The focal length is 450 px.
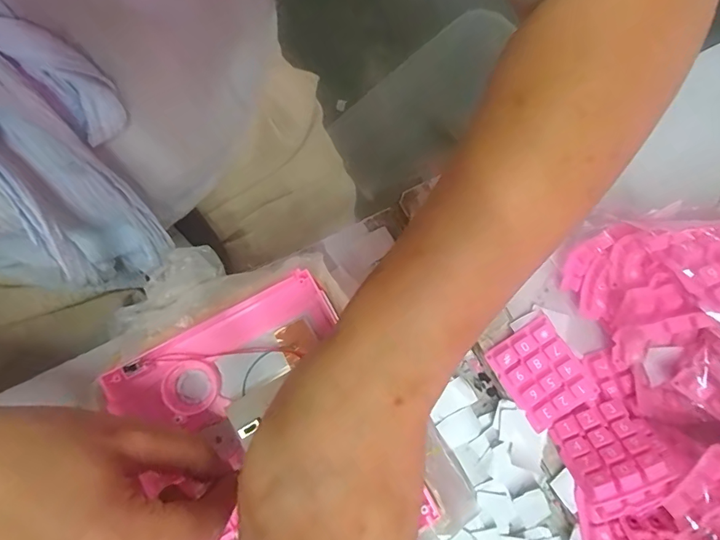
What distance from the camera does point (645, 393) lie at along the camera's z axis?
0.28m

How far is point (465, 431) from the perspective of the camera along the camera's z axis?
0.30 m

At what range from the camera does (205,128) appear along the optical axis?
0.25 m

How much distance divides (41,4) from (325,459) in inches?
8.11

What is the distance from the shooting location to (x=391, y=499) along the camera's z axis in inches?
7.44

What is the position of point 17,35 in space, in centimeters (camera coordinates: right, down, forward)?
(-12.8, -8.8, 17.6)

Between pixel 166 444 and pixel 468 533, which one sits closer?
pixel 166 444

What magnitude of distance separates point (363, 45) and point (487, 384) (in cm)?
101.2

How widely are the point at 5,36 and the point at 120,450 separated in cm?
16.8

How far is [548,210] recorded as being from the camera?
186 mm

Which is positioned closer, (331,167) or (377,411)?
(377,411)

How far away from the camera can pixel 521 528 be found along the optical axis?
28.3cm

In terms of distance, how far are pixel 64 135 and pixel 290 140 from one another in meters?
0.22

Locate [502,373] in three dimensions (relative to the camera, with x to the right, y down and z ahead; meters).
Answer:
(0.093, 0.067, 0.288)

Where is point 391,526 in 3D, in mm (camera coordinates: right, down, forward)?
(14, 109, 191)

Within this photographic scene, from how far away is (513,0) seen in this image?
226 millimetres

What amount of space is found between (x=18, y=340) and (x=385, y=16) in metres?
1.01

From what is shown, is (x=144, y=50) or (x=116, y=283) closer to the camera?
(x=144, y=50)

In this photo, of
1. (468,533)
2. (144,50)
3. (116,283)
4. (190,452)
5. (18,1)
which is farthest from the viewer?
(116,283)

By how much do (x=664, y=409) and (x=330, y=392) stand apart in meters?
0.22

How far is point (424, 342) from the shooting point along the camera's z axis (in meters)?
0.19

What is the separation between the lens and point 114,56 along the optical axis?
198 mm

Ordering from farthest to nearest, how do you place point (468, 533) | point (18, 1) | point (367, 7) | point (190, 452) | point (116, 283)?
point (367, 7), point (116, 283), point (468, 533), point (190, 452), point (18, 1)
